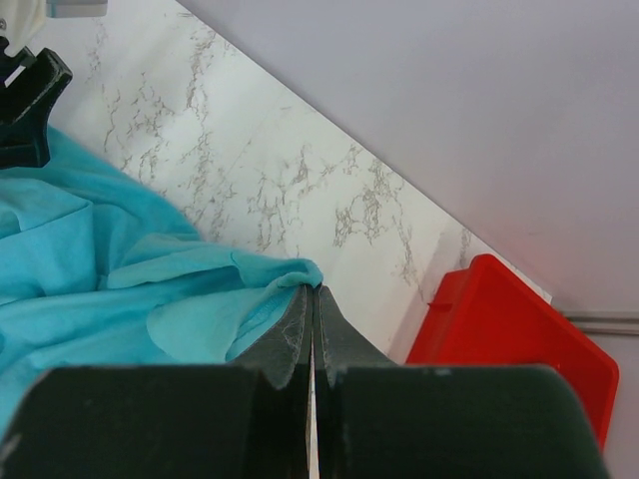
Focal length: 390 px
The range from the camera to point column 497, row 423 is 31 millimetres.
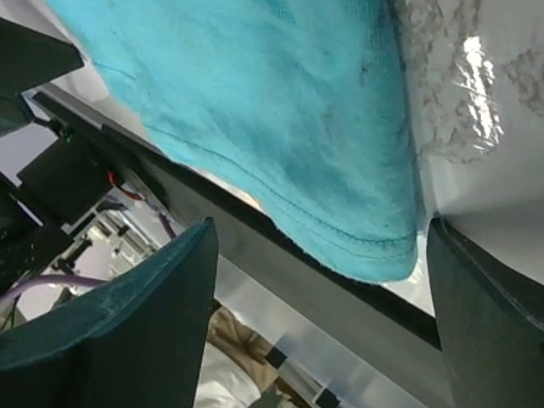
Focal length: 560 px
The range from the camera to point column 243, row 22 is 121 millimetres.
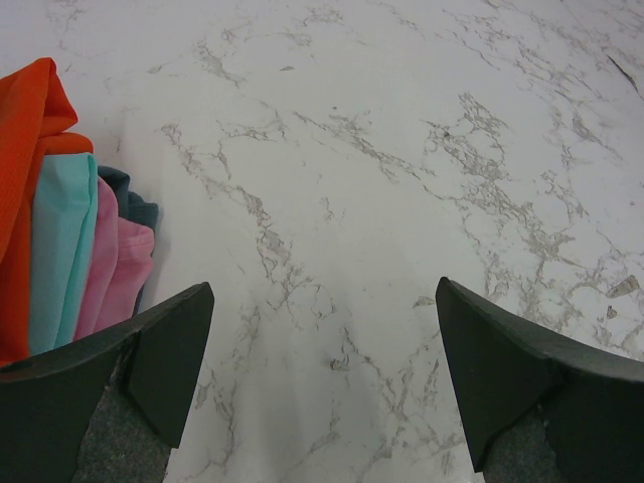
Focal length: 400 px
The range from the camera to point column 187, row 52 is 340 millimetres.
